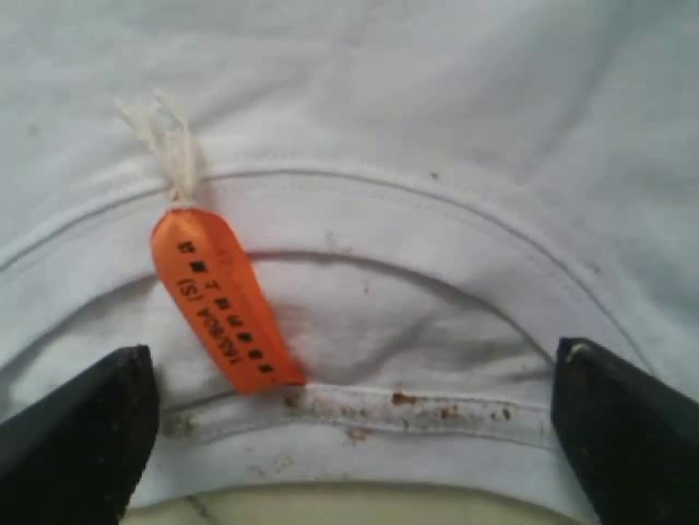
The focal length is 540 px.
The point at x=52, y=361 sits 13 cm from the camera.
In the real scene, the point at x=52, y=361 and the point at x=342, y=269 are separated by 8 cm, point to point.
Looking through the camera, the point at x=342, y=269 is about 12 cm away.
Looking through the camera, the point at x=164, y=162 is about 12 cm away.
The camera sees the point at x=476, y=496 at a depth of 14 cm.
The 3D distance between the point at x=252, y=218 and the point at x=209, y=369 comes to 4 cm.
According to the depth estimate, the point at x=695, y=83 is 12 cm from the camera.
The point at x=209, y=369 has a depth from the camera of 13 cm.
